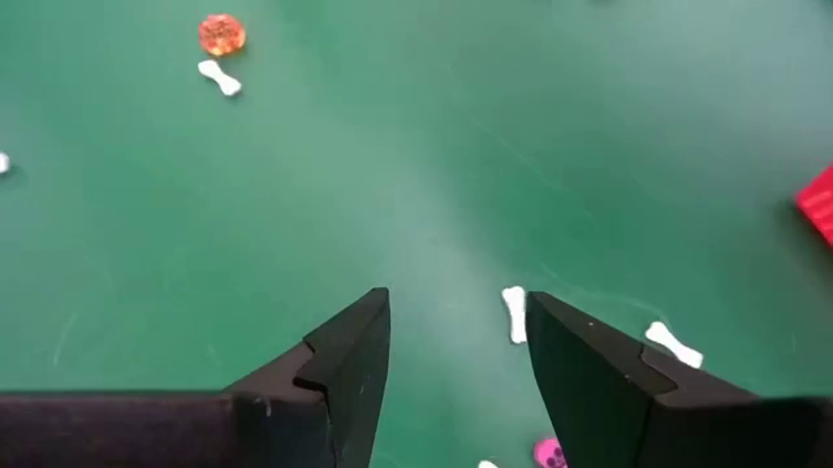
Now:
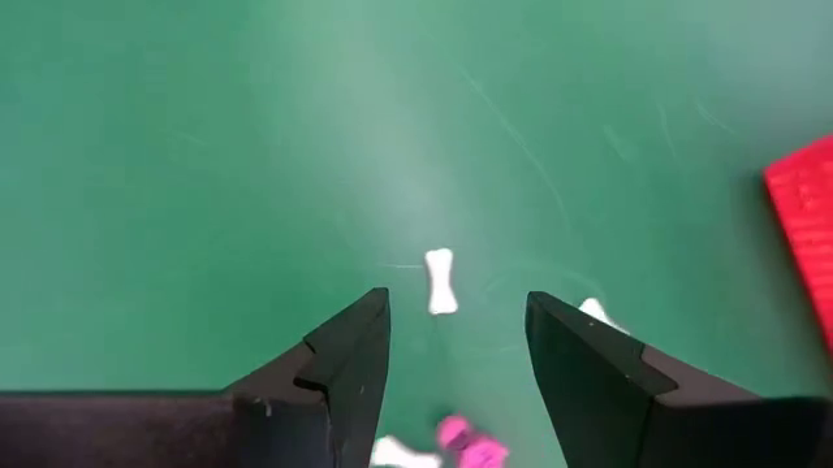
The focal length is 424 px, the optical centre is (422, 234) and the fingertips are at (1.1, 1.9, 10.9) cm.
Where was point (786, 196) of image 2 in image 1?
[826, 216]
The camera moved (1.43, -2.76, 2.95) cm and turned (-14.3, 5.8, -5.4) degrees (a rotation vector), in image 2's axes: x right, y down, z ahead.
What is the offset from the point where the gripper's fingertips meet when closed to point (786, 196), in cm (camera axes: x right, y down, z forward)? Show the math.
Match in image 1: (826, 216)
Lens distortion: small
Without the rotation = (826, 216) rotated by (14.3, -5.8, 5.4) degrees = (766, 148)
Disparity in y = 148 - 196 = -48 px
Pixels from centre = 148 - 234 = -86 px
Depth = (focal length * move down - pixels from centre * move ahead) / disparity = (424 * (-2.76) - (-86) * 2.95) / (-48) = (-1170.24 - (-253.7)) / (-48) = -916.54 / (-48) = 19.1 cm
Right of the camera: about 16.7 cm
Down from the camera: about -1.7 cm
From the fingertips = (right, down, depth) - fingertips = (16.7, -1.7, 19.1) - (1.1, 1.9, 10.9) = (15.6, -3.6, 8.2) cm
Between the fingers? no
